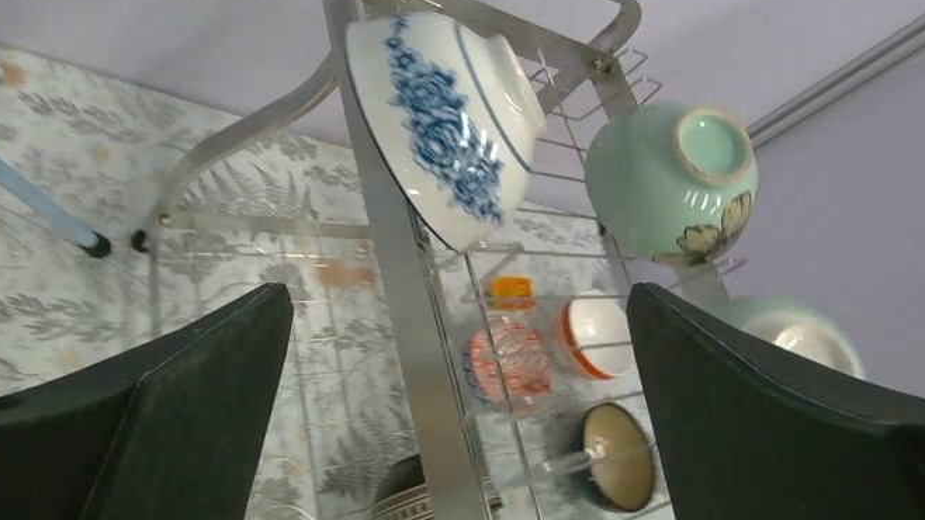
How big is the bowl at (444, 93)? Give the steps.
True size ≈ 9.7 cm
Edge pixels: (401, 14), (507, 218)
Size in the image = √((507 - 401)² + (218 - 14)²) = 230 px
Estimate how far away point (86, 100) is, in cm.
58.9
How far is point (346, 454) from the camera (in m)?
0.57
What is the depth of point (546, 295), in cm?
86.7
